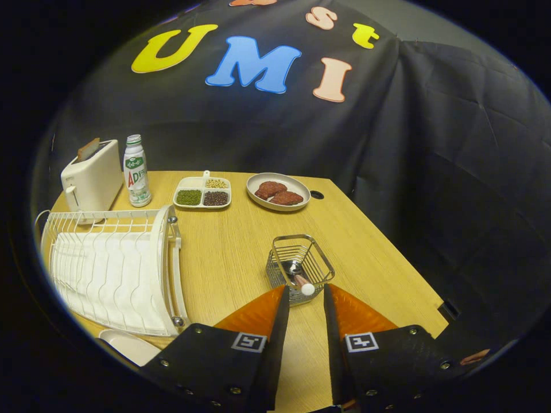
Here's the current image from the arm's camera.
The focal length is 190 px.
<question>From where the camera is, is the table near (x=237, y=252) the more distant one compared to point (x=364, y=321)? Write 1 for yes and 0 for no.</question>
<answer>1</answer>
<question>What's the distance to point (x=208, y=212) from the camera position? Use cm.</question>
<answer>45 cm</answer>
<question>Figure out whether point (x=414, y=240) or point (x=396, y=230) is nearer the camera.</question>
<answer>Point (x=414, y=240)</answer>
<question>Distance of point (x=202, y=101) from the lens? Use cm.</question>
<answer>57 cm</answer>
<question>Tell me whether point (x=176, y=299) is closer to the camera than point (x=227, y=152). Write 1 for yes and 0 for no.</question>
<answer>1</answer>
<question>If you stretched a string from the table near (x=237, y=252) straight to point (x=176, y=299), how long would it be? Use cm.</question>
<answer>16 cm</answer>
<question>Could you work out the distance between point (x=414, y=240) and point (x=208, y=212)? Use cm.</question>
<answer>88 cm</answer>
